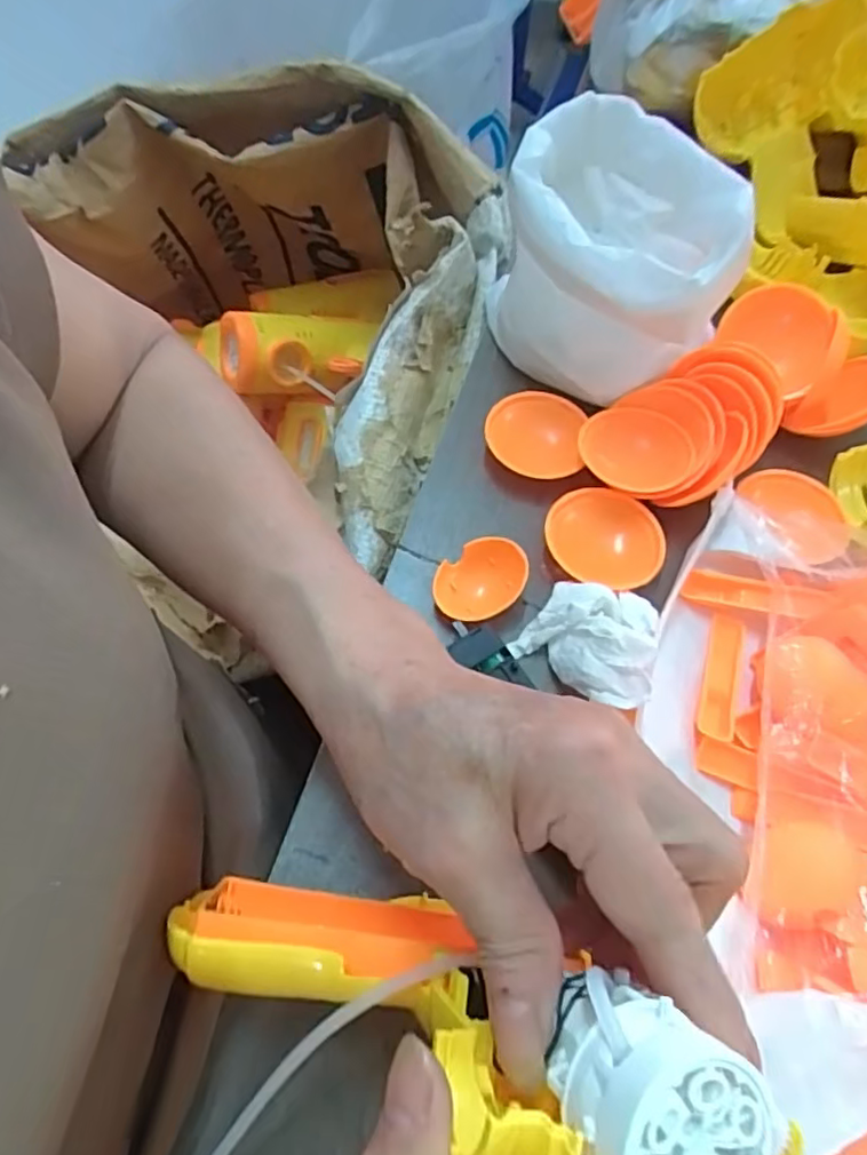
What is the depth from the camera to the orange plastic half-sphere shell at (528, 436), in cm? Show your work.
Edge pixels: (484, 422), (585, 422)
Real span across the line of sight ≈ 5.1 cm
Apparent span = 585 − 484 = 101 px
Focal length ≈ 690 px
Depth = focal length × real span / apparent span = 690 × 5.1 / 101 = 34.8 cm
